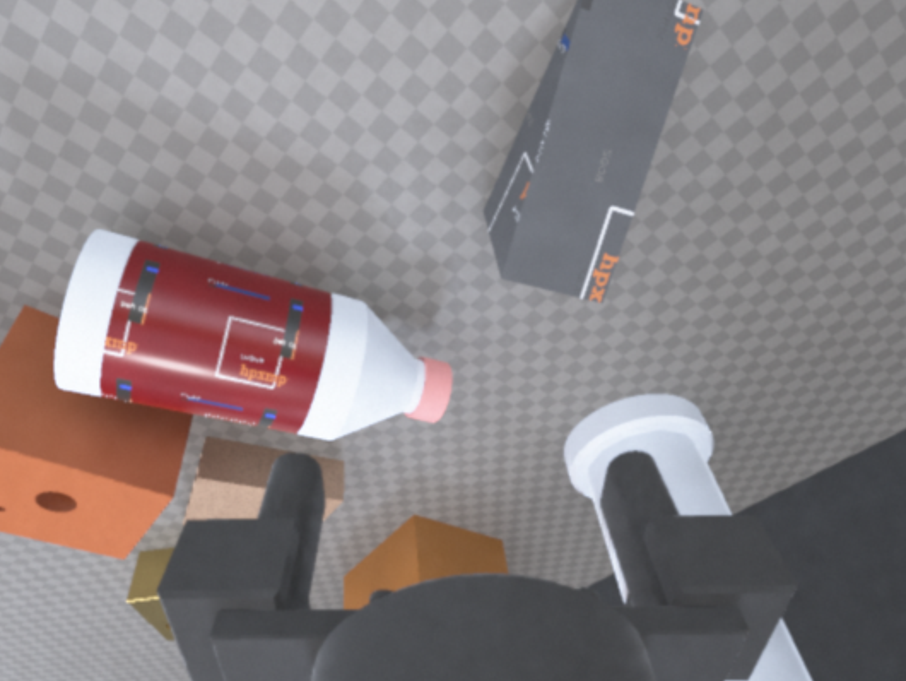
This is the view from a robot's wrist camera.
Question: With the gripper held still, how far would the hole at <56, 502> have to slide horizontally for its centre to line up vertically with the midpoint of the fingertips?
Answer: 19.3 cm

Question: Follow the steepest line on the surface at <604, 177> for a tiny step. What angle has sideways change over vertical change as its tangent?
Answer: 63°

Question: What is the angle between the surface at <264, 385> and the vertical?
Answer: 71°

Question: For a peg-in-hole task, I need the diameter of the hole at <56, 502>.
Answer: 1.6 cm

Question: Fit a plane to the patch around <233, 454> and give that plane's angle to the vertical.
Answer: 0°

